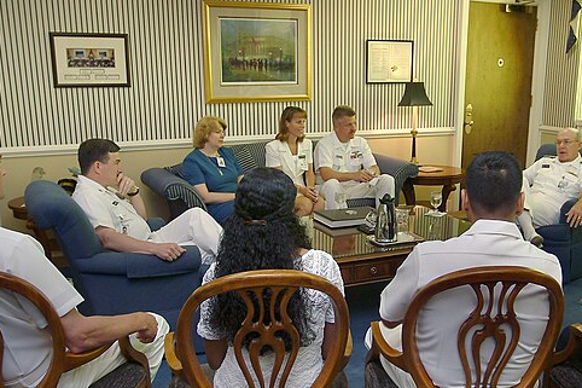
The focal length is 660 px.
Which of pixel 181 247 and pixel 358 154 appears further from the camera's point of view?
pixel 358 154

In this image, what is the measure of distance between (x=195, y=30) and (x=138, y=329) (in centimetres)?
365

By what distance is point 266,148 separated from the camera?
5.26 meters

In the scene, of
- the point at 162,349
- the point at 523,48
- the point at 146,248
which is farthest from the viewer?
the point at 523,48

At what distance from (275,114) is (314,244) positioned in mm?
2299

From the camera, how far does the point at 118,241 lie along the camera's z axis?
3311 mm

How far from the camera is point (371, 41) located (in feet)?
19.7

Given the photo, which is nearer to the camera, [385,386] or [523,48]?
[385,386]

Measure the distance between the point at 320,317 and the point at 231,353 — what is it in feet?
0.98

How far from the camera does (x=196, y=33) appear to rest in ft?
17.6

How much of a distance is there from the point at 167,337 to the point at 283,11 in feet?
13.1

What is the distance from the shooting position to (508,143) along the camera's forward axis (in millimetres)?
6892

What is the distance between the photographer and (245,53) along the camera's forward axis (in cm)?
555

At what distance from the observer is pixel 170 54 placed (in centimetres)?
530

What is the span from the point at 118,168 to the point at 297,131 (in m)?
1.91

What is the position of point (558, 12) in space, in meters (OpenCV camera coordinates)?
(2.70, -1.83, 6.52)

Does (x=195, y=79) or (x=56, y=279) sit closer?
(x=56, y=279)

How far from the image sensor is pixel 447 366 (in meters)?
1.87

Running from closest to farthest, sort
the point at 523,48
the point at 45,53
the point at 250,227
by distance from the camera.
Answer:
1. the point at 250,227
2. the point at 45,53
3. the point at 523,48

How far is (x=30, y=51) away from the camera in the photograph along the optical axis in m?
4.90

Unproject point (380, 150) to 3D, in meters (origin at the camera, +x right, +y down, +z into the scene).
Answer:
(0.86, -0.41, 6.27)

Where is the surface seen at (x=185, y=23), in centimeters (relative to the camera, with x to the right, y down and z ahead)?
(-81, -131, 531)

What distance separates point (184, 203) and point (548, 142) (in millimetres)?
4112
